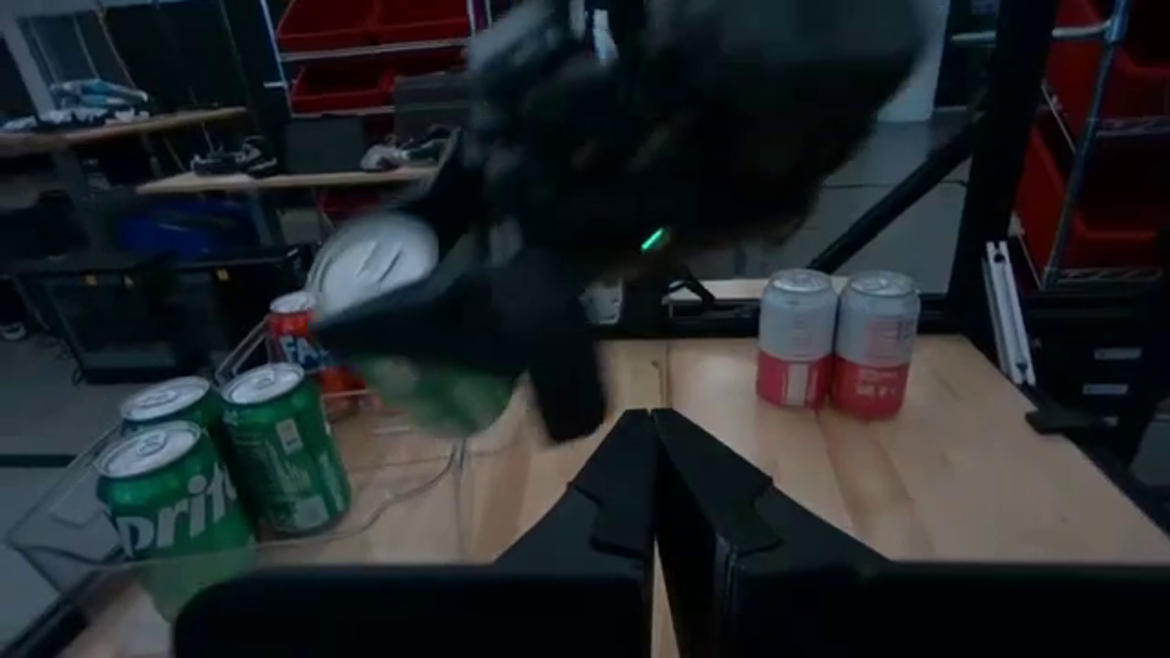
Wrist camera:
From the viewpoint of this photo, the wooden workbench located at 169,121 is 3280 mm away.
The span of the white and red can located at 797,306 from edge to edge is 65 mm.
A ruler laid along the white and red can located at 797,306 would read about 126 mm.
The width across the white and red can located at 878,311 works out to 65 mm.
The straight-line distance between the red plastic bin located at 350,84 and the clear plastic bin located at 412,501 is 3684 mm.
